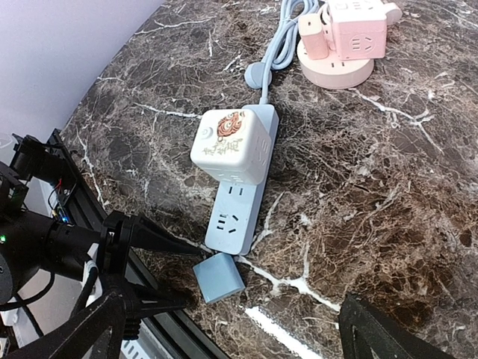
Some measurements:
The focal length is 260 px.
- Relative to the gripper's fingertips, what are the x, y and z of the light-blue power strip? Camera axes x right, y down, z forward; units centimetres.
= (0.2, -1.5, 16.6)
